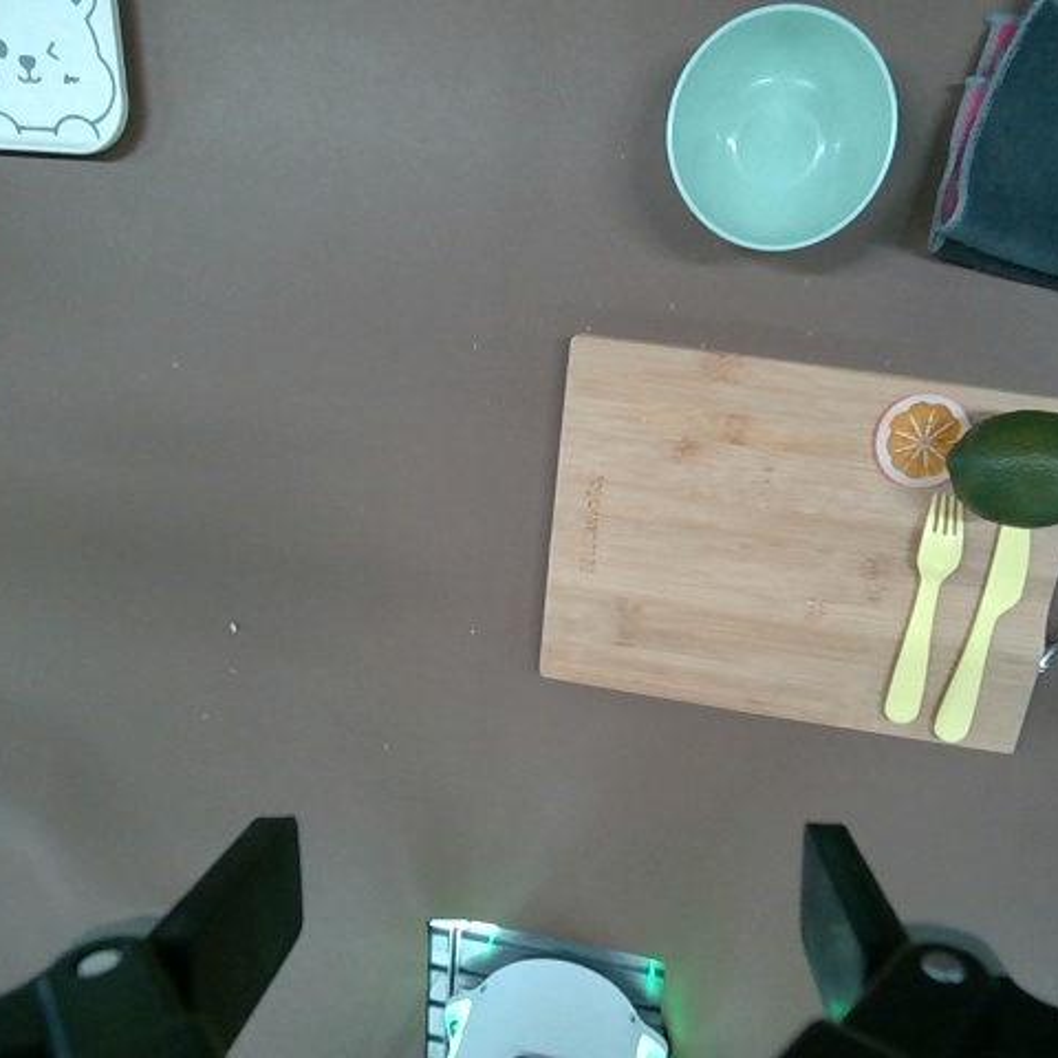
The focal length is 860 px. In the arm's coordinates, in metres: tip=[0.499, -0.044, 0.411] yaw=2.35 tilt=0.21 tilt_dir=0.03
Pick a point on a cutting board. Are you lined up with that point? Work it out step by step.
Cutting board: at (730, 567)
Where the gripper would land: (684, 459)
Offset right in the image ≈ 0.032 m
Offset up in the image ≈ -0.072 m
Image right, in the arm's axes = (cos(yaw), sin(yaw)) = (cos(2.35), sin(2.35)) = (-0.703, 0.711)
Image up, in the arm's axes = (-sin(yaw), cos(yaw)) = (-0.711, -0.703)
Move = offset right × image right + offset up × image up = 0.032 × (-0.703, 0.711) + (-0.072) × (-0.711, -0.703) = (0.029, 0.073) m
Goal = tip + move = (0.499, -0.044) + (0.029, 0.073) = (0.528, 0.029) m
Length of the move = √(0.029² + 0.073²) = 0.079 m
Lined up (within 0.02 m)? 0.079 ≥ 0.02, so no
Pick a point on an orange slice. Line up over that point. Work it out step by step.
Orange slice: at (922, 428)
Where the gripper would land: (684, 459)
Offset right in the image ≈ 0.144 m
Offset up in the image ≈ 0.022 m
Image right, in the arm's axes = (cos(yaw), sin(yaw)) = (cos(2.35), sin(2.35)) = (-0.703, 0.711)
Image up, in the arm's axes = (-sin(yaw), cos(yaw)) = (-0.711, -0.703)
Move = offset right × image right + offset up × image up = 0.144 × (-0.703, 0.711) + 0.022 × (-0.711, -0.703) = (-0.117, 0.087) m
Goal = tip + move = (0.499, -0.044) + (-0.117, 0.087) = (0.382, 0.043) m
Length of the move = √((-0.117)² + 0.087²) = 0.146 m
Lined up before the move (within 0.02 m)? 0.146 ≥ 0.02, so no
